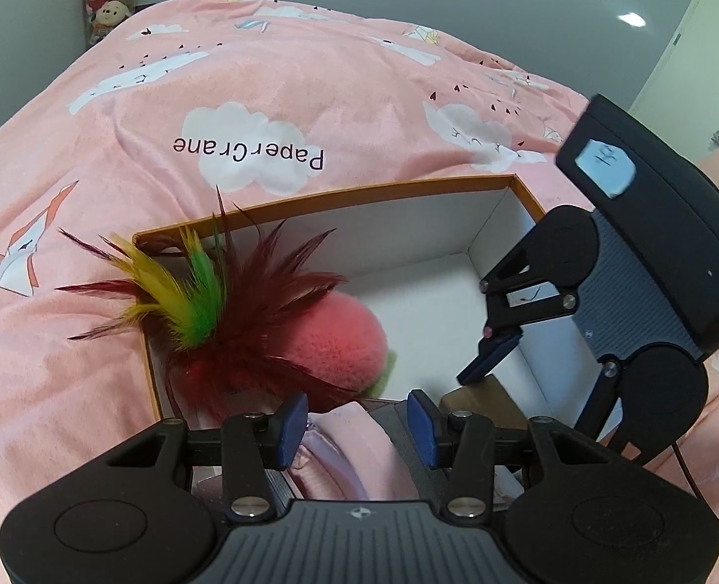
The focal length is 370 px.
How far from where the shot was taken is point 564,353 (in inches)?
10.83

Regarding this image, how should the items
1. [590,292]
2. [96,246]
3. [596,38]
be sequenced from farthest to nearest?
1. [596,38]
2. [96,246]
3. [590,292]

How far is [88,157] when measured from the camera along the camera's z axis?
28.7 cm

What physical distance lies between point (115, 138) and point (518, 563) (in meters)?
0.441

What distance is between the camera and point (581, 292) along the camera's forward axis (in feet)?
0.495

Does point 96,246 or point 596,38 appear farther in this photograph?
point 596,38

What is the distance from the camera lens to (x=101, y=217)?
0.250 metres

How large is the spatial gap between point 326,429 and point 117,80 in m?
0.588

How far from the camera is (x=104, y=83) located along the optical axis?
41.0 cm

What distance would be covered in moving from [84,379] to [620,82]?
273.8cm

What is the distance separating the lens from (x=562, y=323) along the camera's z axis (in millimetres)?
273

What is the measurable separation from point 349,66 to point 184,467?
0.493 metres

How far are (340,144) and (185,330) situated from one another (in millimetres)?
297

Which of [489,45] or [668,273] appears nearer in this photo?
[668,273]

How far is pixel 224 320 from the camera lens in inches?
7.92

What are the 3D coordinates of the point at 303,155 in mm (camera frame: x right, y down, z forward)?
(-63, -155, 393)

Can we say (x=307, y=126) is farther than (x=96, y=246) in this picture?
Yes

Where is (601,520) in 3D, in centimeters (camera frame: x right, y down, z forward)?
(4.2, 3.8, 4.4)

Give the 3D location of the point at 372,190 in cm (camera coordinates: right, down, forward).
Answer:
(0.9, -6.8, 24.1)

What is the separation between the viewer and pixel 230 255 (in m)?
0.212

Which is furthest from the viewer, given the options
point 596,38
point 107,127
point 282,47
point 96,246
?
point 596,38

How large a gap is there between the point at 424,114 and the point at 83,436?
1.717ft

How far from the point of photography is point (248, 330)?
20.5cm
